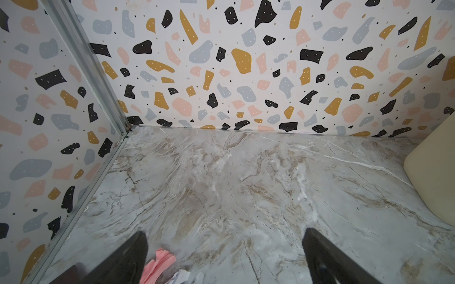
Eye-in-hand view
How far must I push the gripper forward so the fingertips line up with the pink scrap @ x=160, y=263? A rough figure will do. 10 cm along the approach axis.
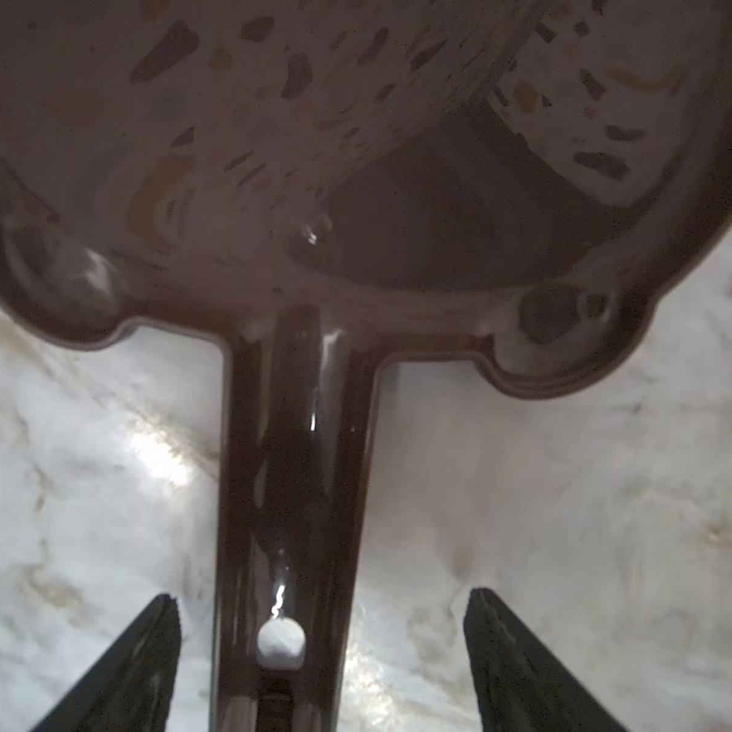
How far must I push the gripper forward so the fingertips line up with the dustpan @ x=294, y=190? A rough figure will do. 3 cm along the approach axis.
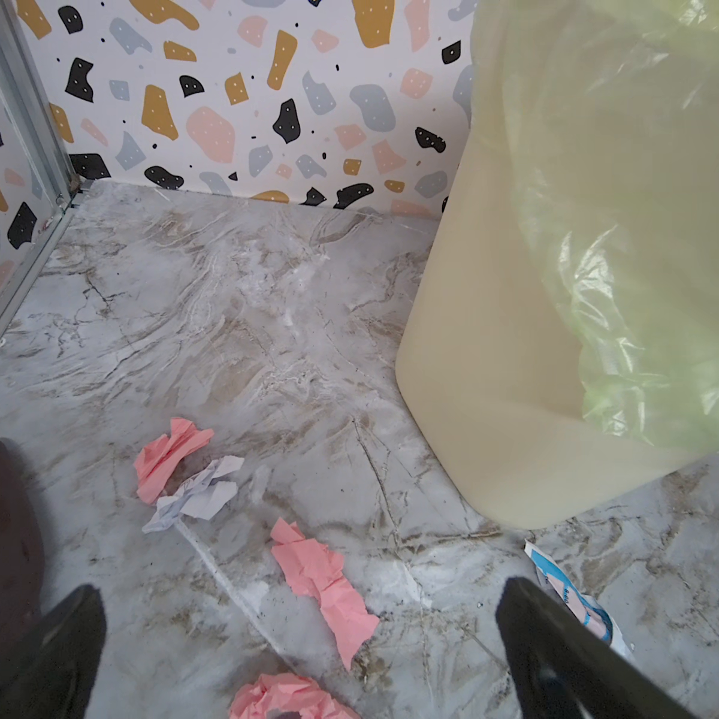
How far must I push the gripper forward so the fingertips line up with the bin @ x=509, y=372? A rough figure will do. 13 cm along the approach axis.
